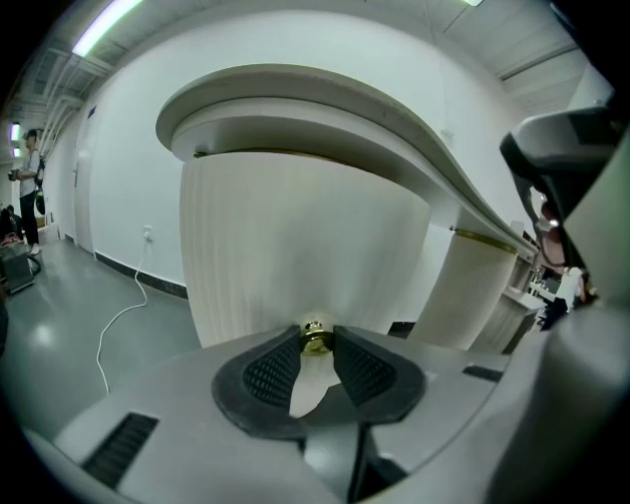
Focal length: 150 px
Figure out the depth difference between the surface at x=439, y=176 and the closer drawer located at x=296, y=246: 1.1 in.
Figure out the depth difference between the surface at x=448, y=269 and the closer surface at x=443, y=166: 14.8 in.
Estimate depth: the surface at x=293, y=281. 4.2 in.
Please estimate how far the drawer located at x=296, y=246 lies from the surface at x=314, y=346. 2.9 in.
